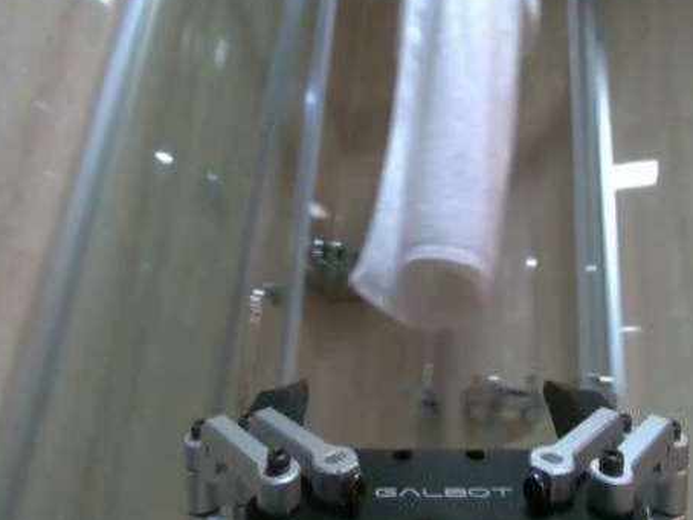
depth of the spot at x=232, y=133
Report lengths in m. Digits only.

1.21

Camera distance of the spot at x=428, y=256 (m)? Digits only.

0.53

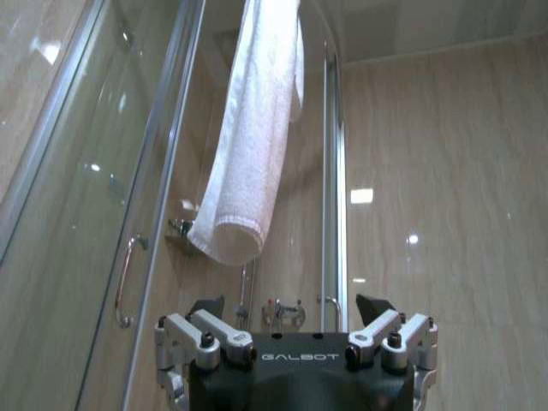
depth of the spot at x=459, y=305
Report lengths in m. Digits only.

1.16

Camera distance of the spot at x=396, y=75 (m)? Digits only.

1.69

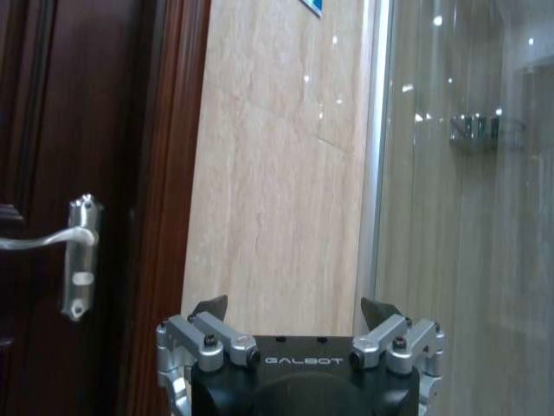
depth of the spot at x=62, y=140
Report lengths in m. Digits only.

0.42

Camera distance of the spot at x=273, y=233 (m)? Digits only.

0.55

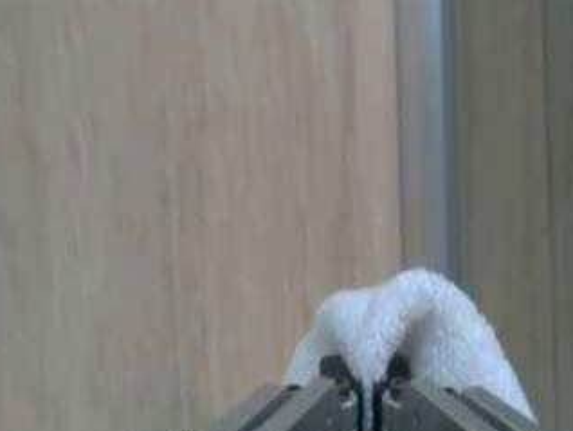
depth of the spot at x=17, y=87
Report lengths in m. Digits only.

0.23

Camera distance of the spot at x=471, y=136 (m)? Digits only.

0.46

